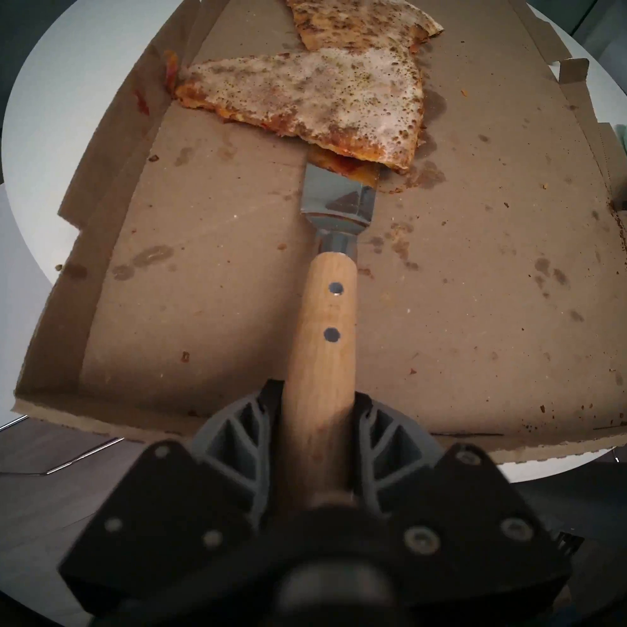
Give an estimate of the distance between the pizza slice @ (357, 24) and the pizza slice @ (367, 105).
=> About 14.2 cm.
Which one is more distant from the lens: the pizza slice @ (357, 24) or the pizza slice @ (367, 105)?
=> The pizza slice @ (357, 24).
